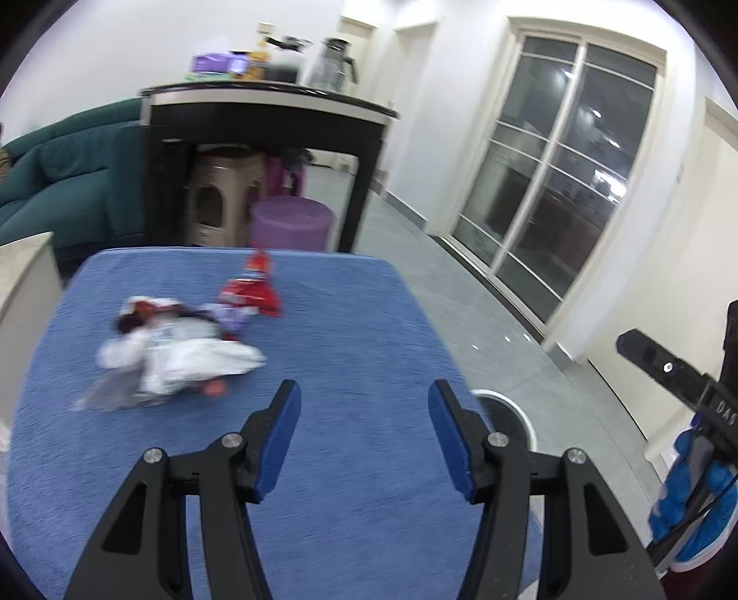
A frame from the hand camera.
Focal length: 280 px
Camera distance of point (562, 435)? Use a full sentence.
The z-distance from the camera to point (562, 435) is 89.1 cm.
Camera distance of point (329, 279)? Use a full sentence.
The z-distance from the camera to point (329, 279) is 45.4 cm.
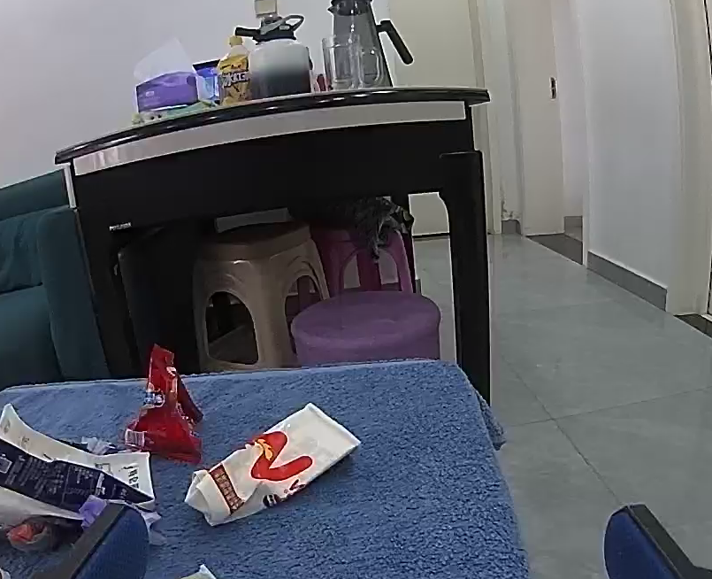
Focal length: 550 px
Camera distance of point (409, 74)? Use a full sentence.
The z-distance from the camera to point (409, 74) is 324.5 cm.
Camera distance of point (326, 544)? Use a full sentence.
The z-distance from the camera to point (326, 544) is 31.3 cm.
